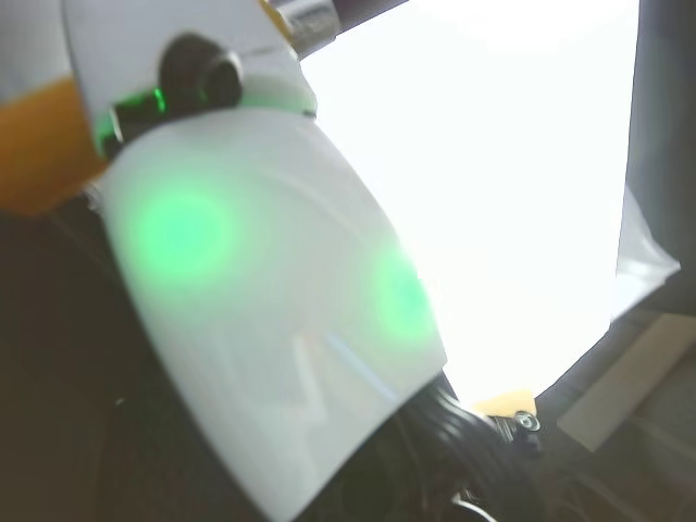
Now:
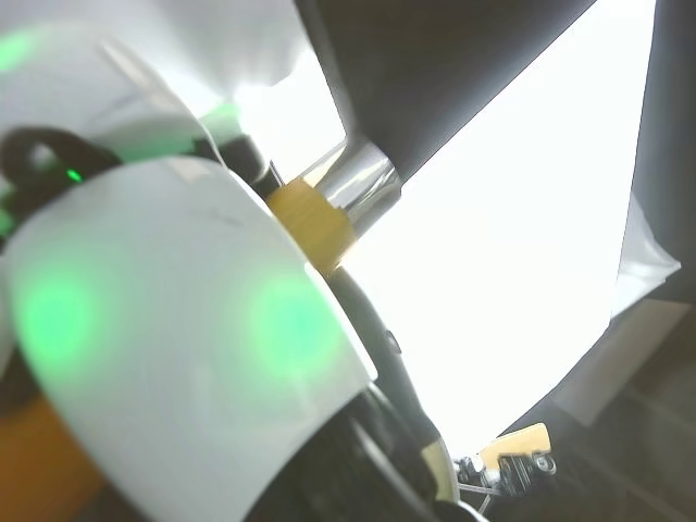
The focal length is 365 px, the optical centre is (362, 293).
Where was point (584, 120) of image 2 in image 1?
[575, 101]
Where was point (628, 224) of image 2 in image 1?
[624, 220]
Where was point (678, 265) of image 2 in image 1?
[677, 266]
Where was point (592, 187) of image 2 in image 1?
[585, 173]
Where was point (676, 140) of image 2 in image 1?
[670, 133]
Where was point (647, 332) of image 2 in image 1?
[655, 357]
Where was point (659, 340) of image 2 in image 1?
[667, 367]
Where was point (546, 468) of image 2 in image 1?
[530, 425]
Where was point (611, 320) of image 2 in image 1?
[612, 323]
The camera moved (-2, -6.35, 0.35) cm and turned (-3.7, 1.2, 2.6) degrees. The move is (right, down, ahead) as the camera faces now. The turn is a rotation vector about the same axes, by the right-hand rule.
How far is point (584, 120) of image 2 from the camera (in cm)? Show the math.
Match in image 1: (575, 101)
Lens distortion: too large to triangulate
Depth by eye ≈ 38.1 cm
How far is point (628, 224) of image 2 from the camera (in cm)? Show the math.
Match in image 1: (624, 220)
Lens distortion: too large to triangulate
Depth by eye ≈ 56.4 cm
